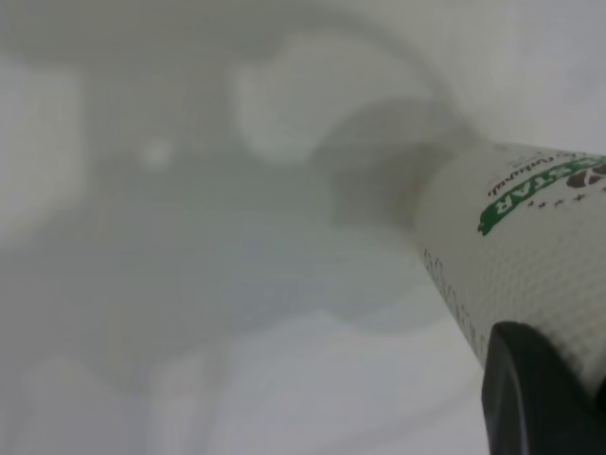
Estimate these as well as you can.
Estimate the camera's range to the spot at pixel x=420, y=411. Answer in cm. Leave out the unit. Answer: 26.5
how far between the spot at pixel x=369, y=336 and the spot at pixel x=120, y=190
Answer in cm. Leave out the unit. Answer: 11.8
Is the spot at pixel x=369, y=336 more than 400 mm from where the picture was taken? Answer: No
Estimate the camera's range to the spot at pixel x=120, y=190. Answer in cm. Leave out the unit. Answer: 20.9
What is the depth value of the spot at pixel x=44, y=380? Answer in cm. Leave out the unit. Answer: 21.5
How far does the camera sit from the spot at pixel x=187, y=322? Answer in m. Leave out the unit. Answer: 0.226
